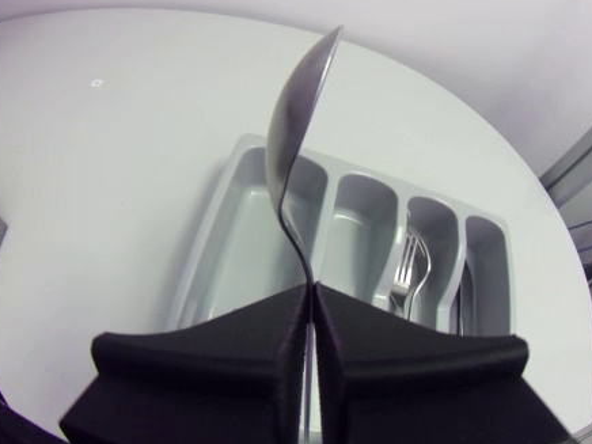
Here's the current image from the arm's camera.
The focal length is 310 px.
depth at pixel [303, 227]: 28.9 centimetres
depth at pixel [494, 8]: 37.6 centimetres
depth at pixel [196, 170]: 30.6 centimetres
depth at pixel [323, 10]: 47.5 centimetres
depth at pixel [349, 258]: 28.7 centimetres
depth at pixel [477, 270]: 29.2 centimetres
